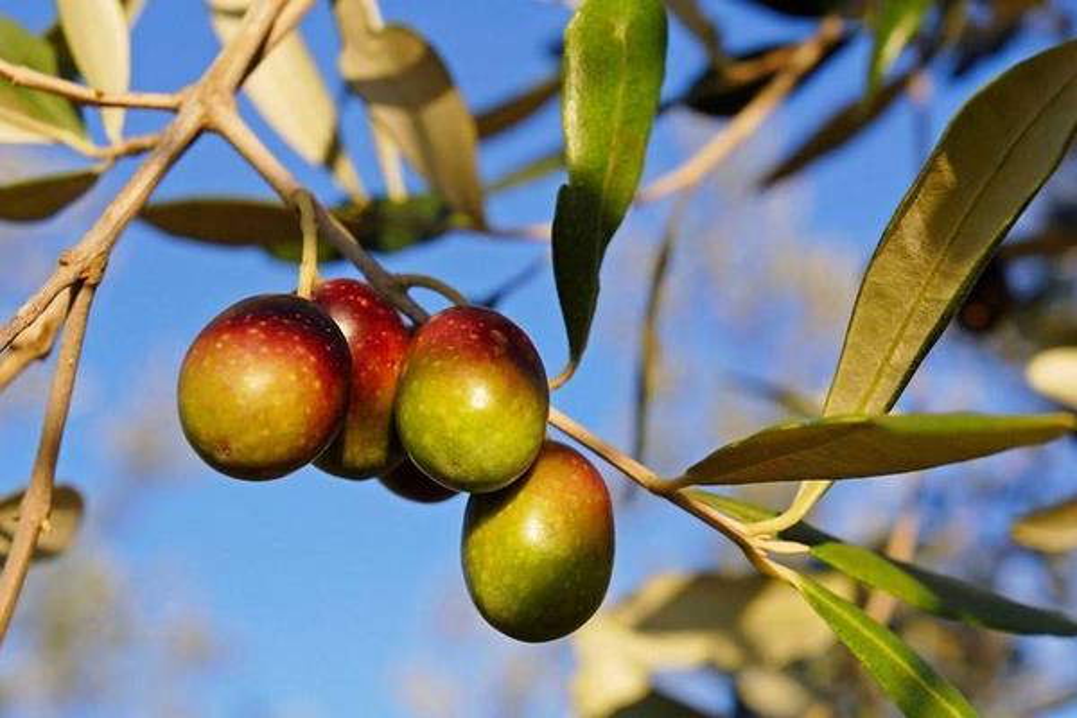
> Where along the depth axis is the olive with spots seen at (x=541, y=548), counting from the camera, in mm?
267 mm
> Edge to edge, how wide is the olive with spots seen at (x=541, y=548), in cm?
1.8 cm
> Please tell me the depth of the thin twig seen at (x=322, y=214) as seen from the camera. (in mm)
276 mm
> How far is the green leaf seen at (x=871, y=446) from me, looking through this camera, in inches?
9.6 in
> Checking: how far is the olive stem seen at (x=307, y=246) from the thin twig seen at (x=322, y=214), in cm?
0.5 cm
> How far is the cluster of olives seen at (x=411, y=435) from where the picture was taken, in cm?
26.3 cm
